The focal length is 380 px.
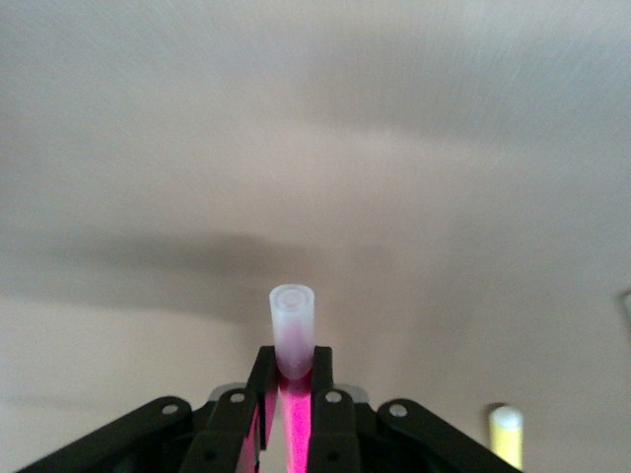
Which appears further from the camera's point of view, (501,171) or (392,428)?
(501,171)

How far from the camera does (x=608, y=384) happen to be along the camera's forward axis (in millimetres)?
221

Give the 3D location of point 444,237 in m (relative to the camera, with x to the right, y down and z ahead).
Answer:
(0.058, -0.001, 0.177)

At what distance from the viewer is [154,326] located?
20.5cm

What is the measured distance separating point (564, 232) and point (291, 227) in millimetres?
126

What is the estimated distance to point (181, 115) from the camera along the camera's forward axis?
0.152m

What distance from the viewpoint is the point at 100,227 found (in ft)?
0.580

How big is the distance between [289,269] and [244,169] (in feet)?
0.174

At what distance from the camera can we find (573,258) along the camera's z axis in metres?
0.181

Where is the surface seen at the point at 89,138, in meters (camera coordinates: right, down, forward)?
(-0.095, -0.042, 0.157)

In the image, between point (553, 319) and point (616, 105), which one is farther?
point (553, 319)

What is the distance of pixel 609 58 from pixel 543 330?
0.433ft

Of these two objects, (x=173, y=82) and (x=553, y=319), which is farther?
(x=553, y=319)

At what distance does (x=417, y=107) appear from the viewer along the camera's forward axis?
0.149 metres

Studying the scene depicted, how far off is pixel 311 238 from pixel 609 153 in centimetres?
13.1

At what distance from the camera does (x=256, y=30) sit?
0.450 ft

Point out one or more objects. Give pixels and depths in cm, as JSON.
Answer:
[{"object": "magenta-pink felt-tip marker", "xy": [293, 340], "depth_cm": 14.0}]

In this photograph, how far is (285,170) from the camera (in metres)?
0.163
